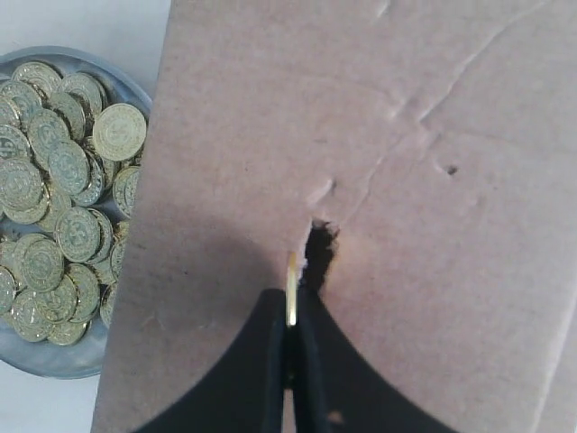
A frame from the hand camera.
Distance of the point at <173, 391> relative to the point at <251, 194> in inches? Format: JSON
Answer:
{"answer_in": 3}
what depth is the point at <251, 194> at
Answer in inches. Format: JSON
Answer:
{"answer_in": 5}
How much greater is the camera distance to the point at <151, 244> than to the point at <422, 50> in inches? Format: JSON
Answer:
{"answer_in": 1}
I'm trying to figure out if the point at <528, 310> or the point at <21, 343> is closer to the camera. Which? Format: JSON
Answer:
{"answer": "point at <528, 310>"}
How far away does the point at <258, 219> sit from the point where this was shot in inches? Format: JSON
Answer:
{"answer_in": 5}
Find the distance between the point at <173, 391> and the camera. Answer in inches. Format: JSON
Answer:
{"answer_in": 6}
